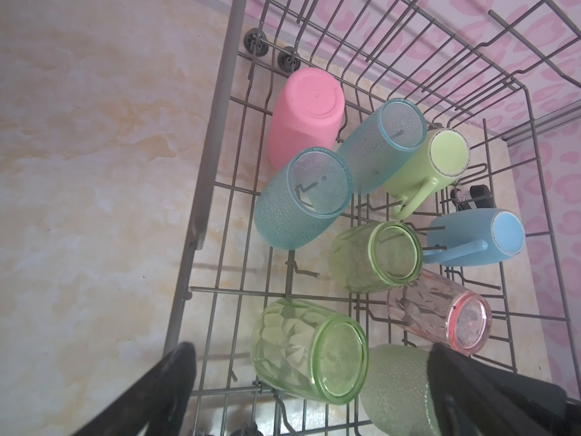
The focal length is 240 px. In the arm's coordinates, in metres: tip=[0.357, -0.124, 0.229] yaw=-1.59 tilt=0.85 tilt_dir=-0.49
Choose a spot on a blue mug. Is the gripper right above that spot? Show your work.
Blue mug: at (483, 237)
Going straight down, the gripper lands at: (219, 313)
Gap right in the picture ≈ 0.302 m
Gap up in the picture ≈ 0.084 m
Picture right, in the arm's axes = (cos(yaw), sin(yaw)) = (cos(-1.59), sin(-1.59)) = (-0.019, -1.000)
Picture up, in the arm's axes = (-sin(yaw), cos(yaw)) = (1.000, -0.019)
Move = gap right · picture right + gap up · picture up = 0.302 · (-0.019, -1.000) + 0.084 · (1.000, -0.019) = (0.078, -0.304) m
New position = tip + move = (0.357, -0.124) + (0.078, -0.304) = (0.435, -0.428) m
Length of the move = √(0.078² + (-0.304)²) = 0.314 m
Lined up (within 0.02 m)? 0.314 ≥ 0.02, so no
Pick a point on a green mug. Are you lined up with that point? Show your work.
Green mug: at (438, 164)
Going straight down, the gripper lands at: (219, 313)
Gap right in the picture ≈ 0.215 m
Gap up in the picture ≈ 0.158 m
Picture right, in the arm's axes = (cos(yaw), sin(yaw)) = (cos(-1.59), sin(-1.59)) = (-0.019, -1.000)
Picture up, in the arm's axes = (-sin(yaw), cos(yaw)) = (1.000, -0.019)
Move = gap right · picture right + gap up · picture up = 0.215 · (-0.019, -1.000) + 0.158 · (1.000, -0.019) = (0.154, -0.218) m
New position = tip + move = (0.357, -0.124) + (0.154, -0.218) = (0.511, -0.342) m
Length of the move = √(0.154² + (-0.218)²) = 0.267 m
Lined up (within 0.02 m)? 0.267 ≥ 0.02, so no
